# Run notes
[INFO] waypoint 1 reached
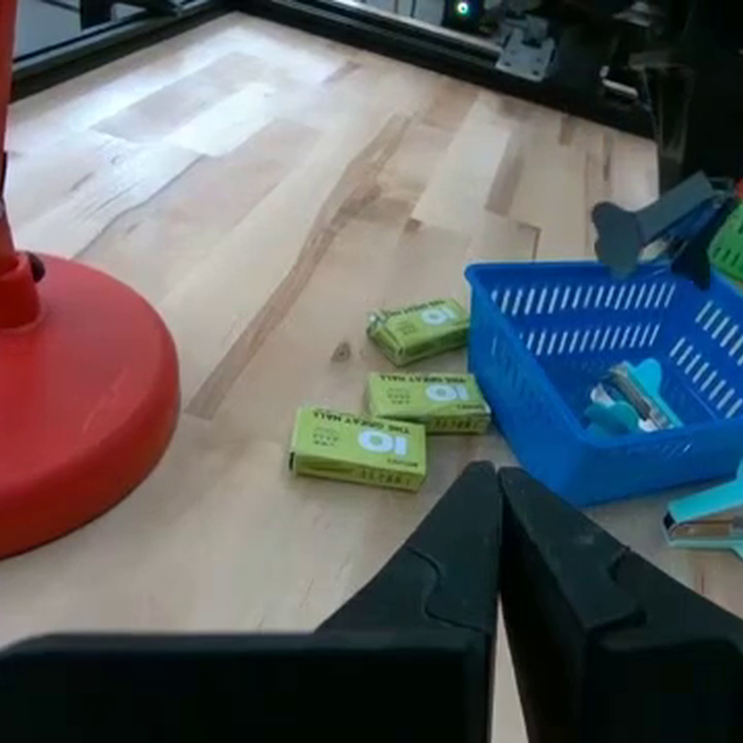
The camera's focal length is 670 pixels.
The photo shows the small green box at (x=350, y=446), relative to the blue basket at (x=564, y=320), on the left.
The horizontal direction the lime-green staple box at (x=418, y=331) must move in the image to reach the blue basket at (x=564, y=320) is right.
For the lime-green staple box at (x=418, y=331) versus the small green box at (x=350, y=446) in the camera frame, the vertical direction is up.
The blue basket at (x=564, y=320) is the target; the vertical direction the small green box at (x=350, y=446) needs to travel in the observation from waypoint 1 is up.
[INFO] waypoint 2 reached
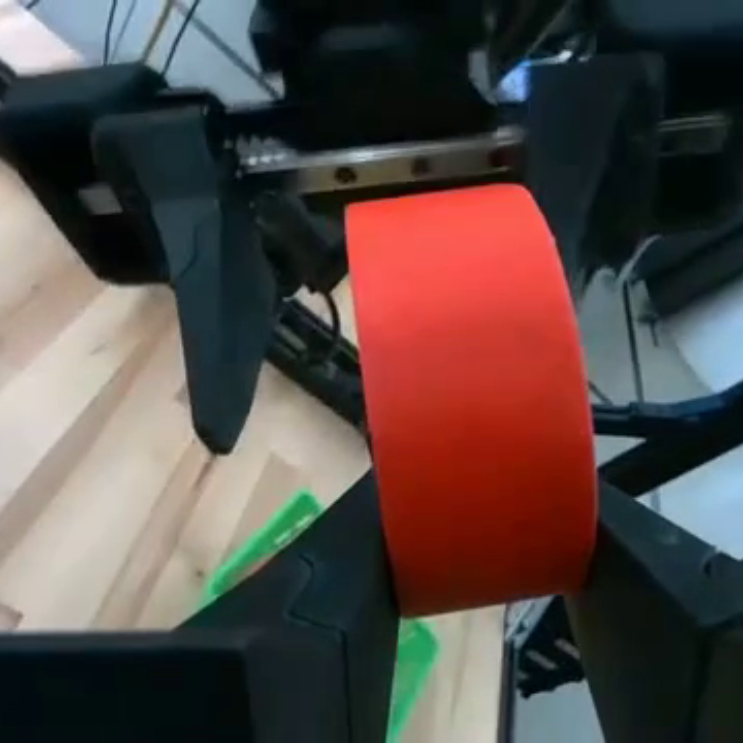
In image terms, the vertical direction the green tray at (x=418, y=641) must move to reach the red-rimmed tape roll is up.
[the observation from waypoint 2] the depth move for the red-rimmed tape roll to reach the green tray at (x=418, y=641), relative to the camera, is farther
